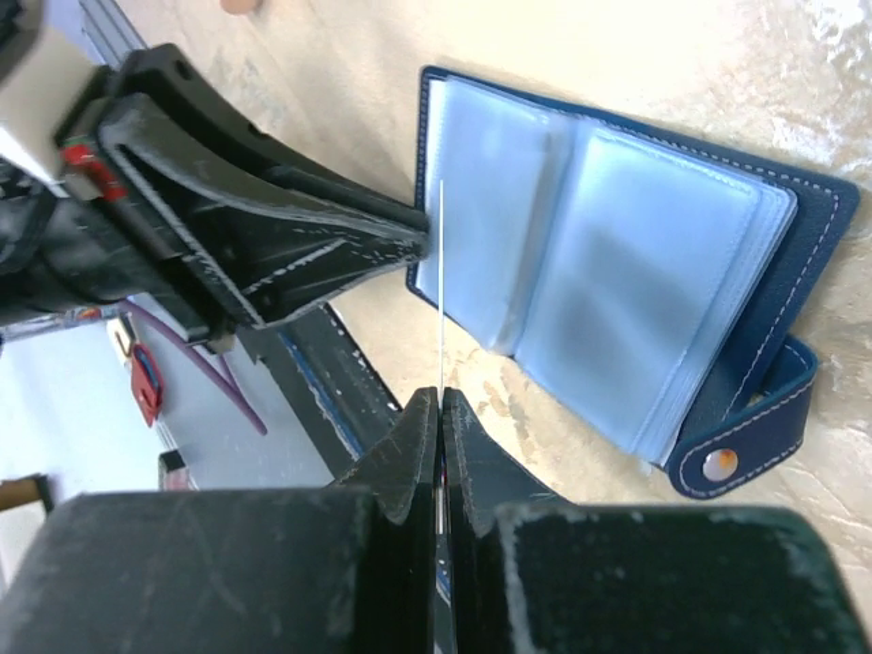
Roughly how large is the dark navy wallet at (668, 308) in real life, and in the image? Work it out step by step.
Physical span ≈ 13.2 cm
Edges: (444, 251), (805, 344)
Apparent span = √((805 - 444)² + (344 - 251)²) = 373 px
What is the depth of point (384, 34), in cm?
23.5
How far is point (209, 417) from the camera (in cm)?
58.6
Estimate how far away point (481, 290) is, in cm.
21.7
